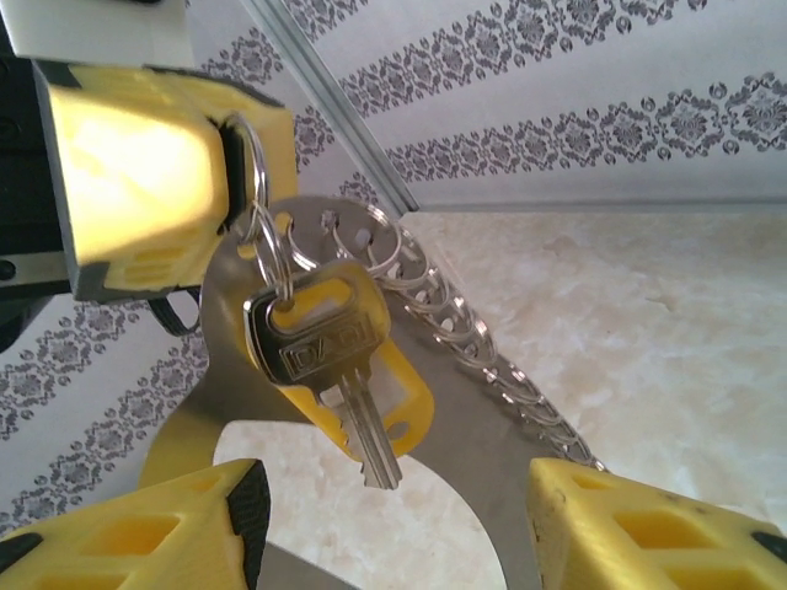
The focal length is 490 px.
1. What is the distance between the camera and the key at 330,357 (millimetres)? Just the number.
101
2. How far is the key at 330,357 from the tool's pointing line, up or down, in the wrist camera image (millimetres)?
up by 18
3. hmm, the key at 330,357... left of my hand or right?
left
